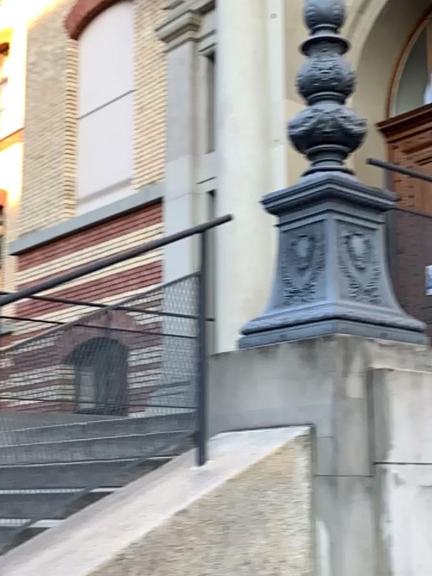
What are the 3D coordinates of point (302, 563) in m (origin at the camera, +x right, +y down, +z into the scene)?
(0.33, 1.07, 3.89)

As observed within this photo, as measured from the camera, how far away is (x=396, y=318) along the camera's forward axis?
4.43 meters

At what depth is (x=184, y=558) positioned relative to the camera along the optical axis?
356cm

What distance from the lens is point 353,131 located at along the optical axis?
4.74 metres

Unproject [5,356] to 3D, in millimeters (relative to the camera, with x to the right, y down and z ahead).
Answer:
(-735, 240, 3542)

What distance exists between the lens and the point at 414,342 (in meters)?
4.31

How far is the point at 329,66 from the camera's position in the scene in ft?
15.8

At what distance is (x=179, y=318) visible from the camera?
13.7 feet

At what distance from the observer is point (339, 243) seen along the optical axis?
176 inches

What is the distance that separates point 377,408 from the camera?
4.03 meters

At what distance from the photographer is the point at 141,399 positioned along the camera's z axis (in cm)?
397
